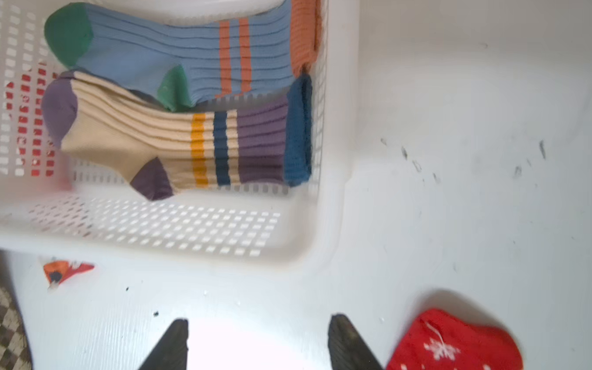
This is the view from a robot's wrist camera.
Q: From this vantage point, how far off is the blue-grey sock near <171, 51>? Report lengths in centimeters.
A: About 27.1 cm from the camera.
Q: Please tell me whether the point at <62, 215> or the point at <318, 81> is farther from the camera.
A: The point at <62, 215> is the farther one.
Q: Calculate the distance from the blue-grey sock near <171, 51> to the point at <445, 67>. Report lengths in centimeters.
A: I get 24.8 cm.
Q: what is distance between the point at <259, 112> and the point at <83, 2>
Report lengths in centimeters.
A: The distance is about 22.0 cm.
